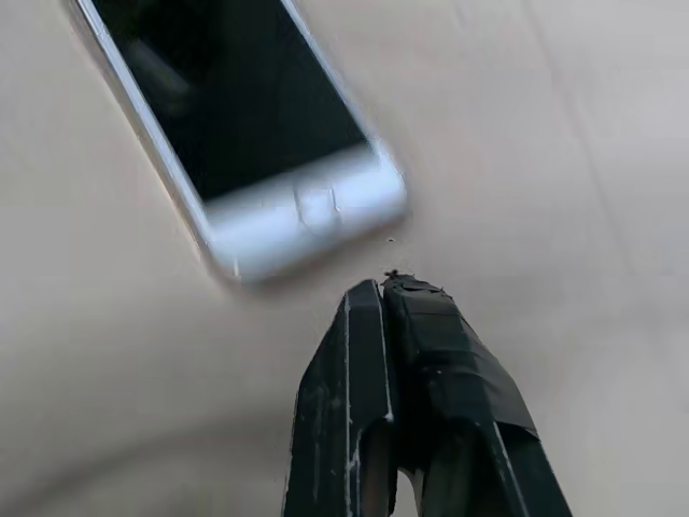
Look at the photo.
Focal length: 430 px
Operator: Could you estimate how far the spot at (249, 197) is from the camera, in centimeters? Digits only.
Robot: 10.7
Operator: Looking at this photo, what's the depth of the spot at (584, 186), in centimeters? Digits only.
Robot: 15.2
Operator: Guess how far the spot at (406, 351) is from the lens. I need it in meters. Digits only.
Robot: 0.067
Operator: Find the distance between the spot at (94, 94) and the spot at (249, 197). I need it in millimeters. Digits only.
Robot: 47
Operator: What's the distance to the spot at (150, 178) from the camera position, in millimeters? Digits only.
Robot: 104
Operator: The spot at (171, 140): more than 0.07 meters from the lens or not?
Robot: Yes
